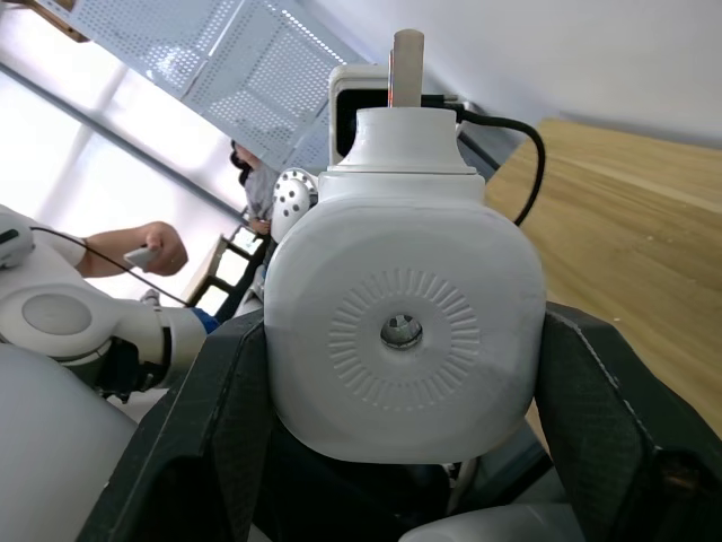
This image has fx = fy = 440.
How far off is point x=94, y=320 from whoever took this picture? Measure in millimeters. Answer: I'd say 332 millimeters.
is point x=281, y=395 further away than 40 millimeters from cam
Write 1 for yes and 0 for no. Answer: 1
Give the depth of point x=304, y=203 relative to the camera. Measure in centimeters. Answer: Approximately 35 centimeters.
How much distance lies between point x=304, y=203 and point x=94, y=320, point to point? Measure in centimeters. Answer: Estimated: 18 centimeters.
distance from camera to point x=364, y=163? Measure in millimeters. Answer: It's roughly 92 millimeters from the lens.
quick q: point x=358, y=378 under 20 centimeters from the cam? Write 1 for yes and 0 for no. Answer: 1
